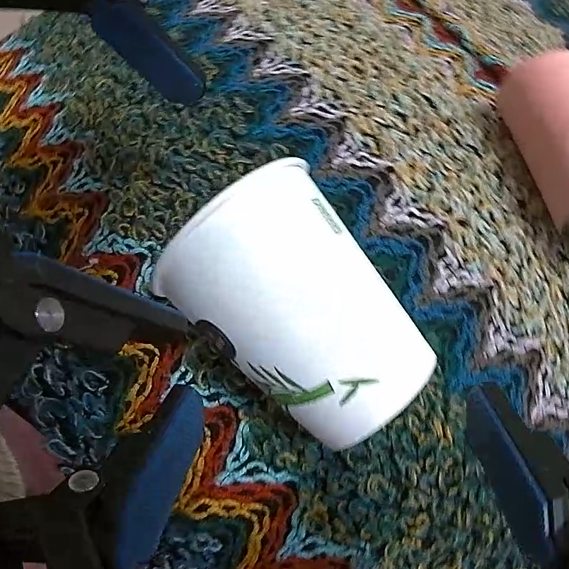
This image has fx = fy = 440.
Estimate the actual length of the white paper cup at <265, 264>. Give it in centimetres. 9 cm.
how wide would u say the white paper cup at <265, 264> is
Give it in centimetres. 6 cm.
